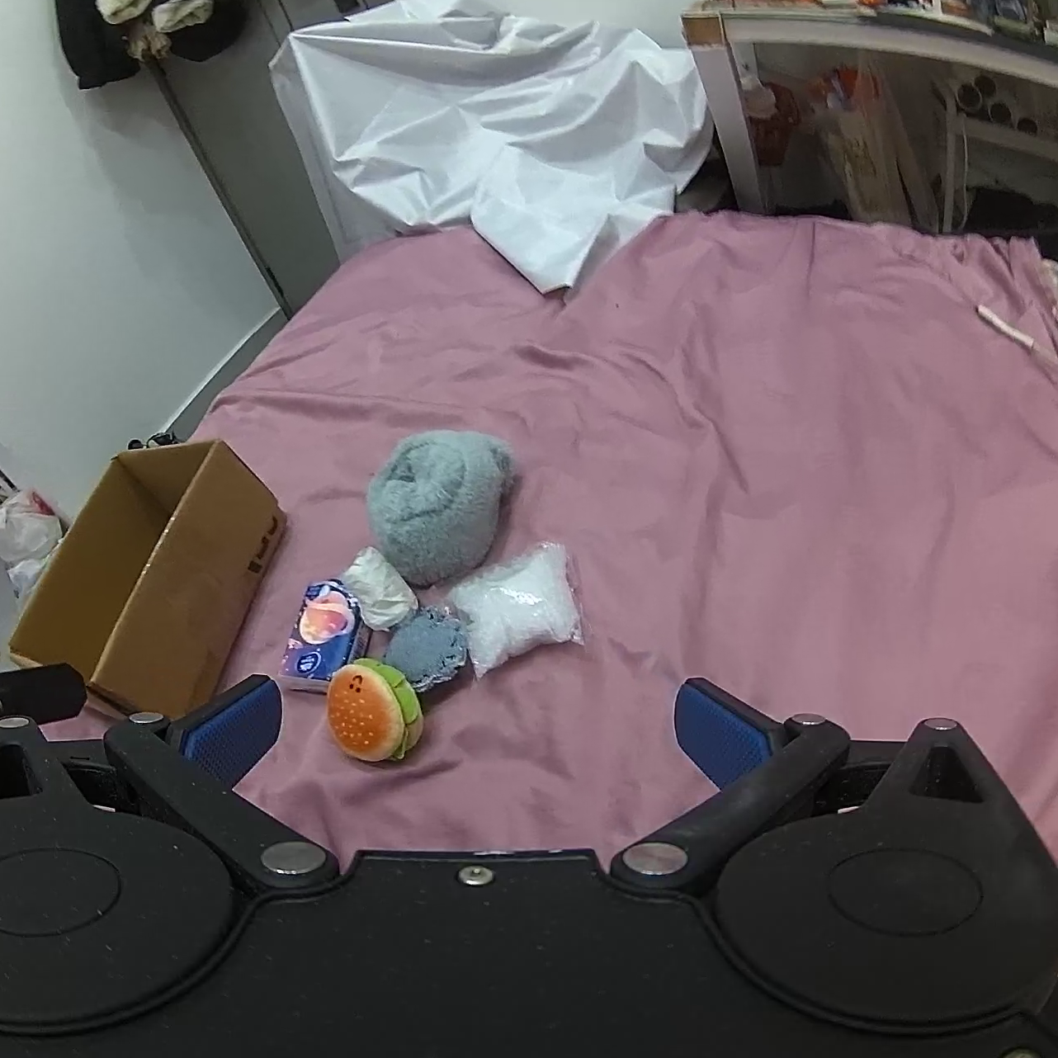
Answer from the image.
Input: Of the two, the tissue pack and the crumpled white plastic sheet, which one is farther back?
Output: the crumpled white plastic sheet
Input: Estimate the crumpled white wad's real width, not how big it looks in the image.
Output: about 2.8 cm
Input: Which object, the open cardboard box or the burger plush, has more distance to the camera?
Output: the open cardboard box
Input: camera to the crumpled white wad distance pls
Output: about 33.1 cm
